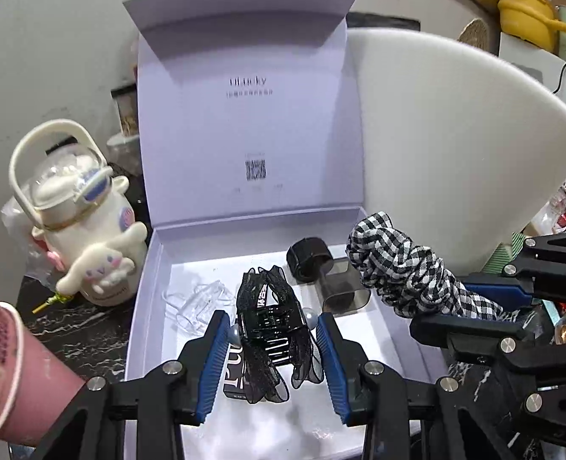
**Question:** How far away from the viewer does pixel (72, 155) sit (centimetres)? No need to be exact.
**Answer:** 16cm

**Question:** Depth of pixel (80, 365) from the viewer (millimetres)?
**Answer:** 176mm

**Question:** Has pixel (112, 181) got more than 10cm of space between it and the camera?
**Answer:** yes

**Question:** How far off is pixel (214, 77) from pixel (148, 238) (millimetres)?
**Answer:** 180mm

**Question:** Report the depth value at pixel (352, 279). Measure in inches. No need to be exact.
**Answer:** 9in

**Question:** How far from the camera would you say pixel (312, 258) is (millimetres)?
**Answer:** 242mm

